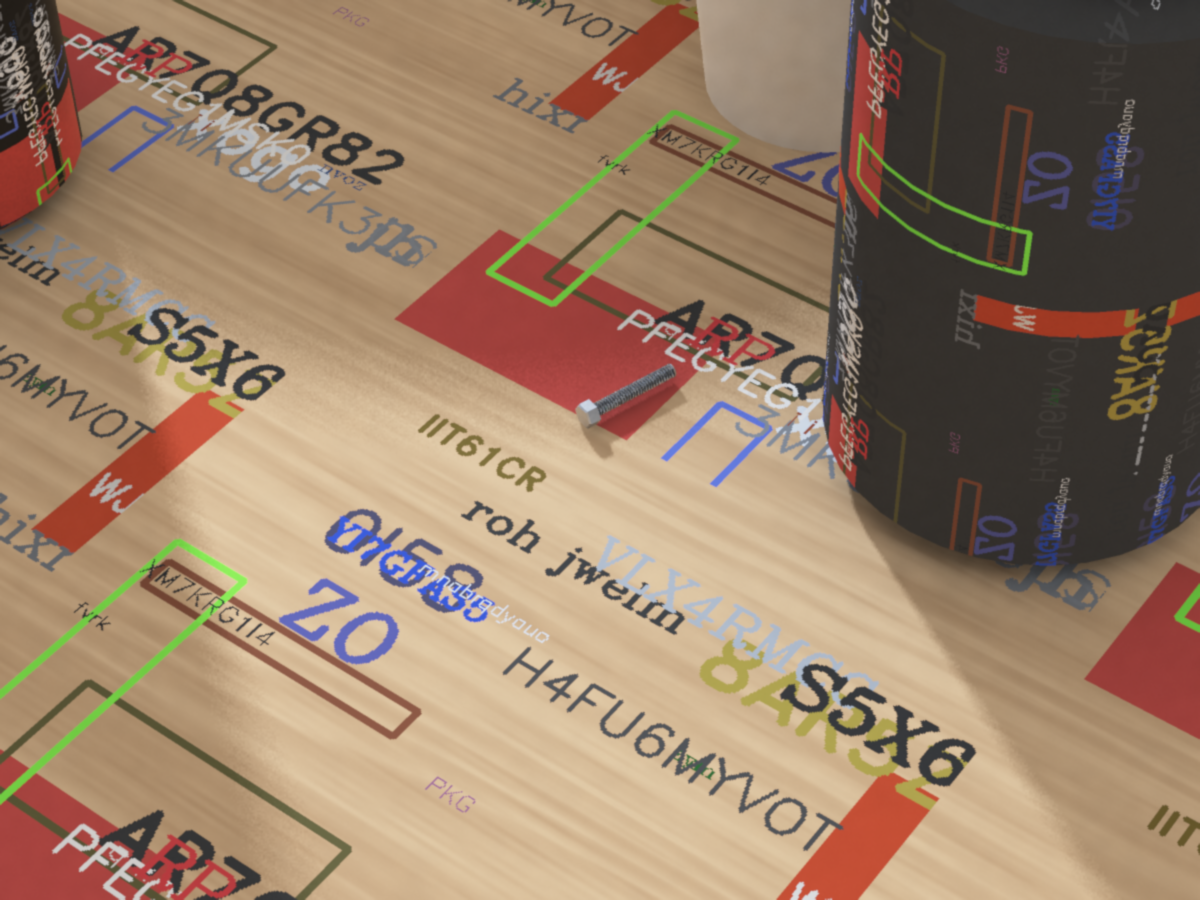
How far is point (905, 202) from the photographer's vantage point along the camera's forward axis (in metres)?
0.43

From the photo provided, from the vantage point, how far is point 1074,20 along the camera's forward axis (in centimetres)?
38.8

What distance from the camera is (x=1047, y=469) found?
0.45 m

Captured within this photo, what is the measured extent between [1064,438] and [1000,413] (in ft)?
0.04

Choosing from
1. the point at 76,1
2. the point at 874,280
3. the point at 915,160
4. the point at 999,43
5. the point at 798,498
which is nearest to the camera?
the point at 999,43

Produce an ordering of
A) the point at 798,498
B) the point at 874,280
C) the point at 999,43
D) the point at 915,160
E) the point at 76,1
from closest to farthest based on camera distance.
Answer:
1. the point at 999,43
2. the point at 915,160
3. the point at 874,280
4. the point at 798,498
5. the point at 76,1

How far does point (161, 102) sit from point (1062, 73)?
0.25 metres

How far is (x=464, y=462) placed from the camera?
500 mm

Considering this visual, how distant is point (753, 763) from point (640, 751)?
0.78 inches

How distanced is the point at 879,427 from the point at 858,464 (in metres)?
0.01

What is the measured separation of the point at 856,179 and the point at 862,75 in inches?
0.85

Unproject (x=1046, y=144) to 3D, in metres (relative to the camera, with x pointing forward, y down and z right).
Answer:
(0.403, -0.048, 0.070)

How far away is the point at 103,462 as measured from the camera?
50.1cm

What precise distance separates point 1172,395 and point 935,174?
0.208ft

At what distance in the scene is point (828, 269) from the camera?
0.54 meters

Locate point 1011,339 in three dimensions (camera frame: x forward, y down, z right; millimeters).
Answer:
(433, -19, 69)

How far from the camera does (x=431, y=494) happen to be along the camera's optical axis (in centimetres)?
49.4

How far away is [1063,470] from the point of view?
1.486 ft

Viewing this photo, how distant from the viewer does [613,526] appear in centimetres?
48.7

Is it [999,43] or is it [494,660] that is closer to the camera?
[999,43]

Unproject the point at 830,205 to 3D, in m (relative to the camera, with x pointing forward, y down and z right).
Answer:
(0.552, -0.053, 0.050)

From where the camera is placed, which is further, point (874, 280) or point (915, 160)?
point (874, 280)

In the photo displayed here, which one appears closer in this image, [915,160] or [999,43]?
[999,43]
